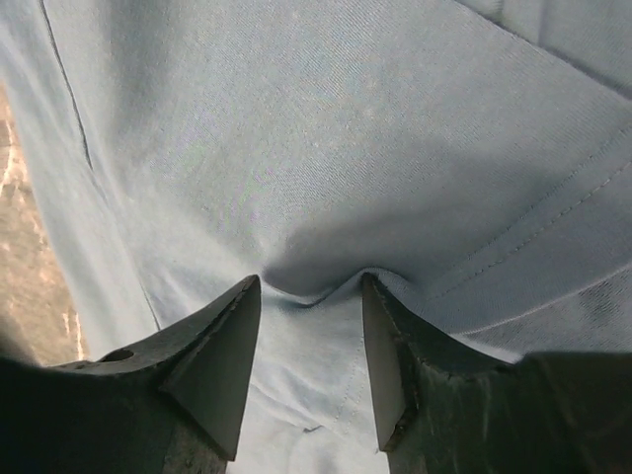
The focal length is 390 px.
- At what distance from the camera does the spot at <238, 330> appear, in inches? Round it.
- Around 4 in.
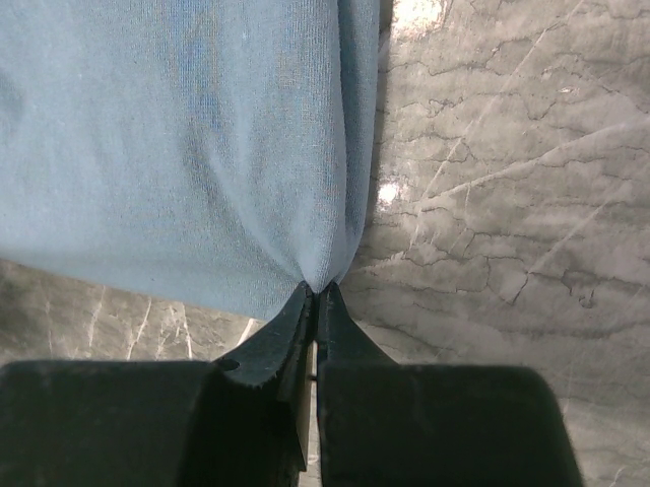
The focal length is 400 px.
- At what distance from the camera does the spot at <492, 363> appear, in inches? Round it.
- Around 6 in.
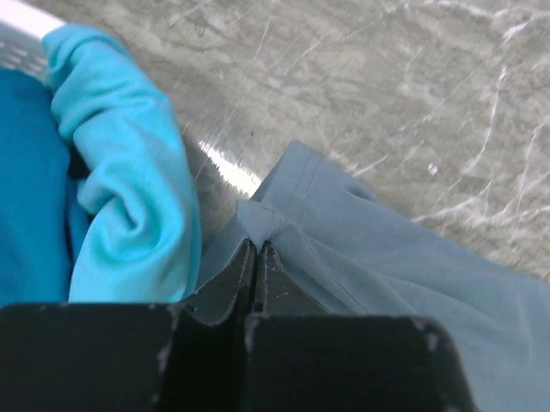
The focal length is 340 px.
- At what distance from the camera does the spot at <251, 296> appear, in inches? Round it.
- Around 4 in.
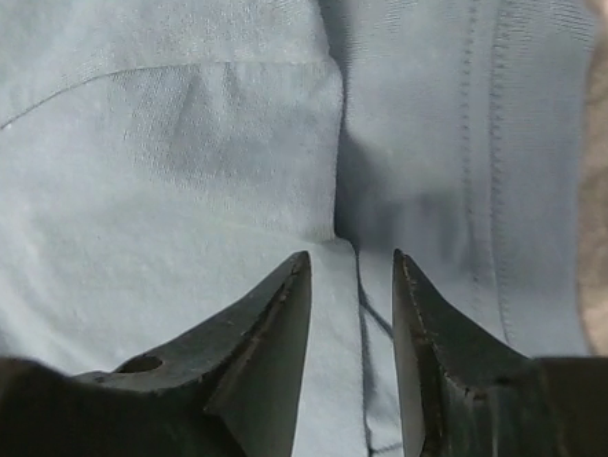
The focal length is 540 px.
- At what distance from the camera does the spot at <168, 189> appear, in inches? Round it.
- Around 6 in.
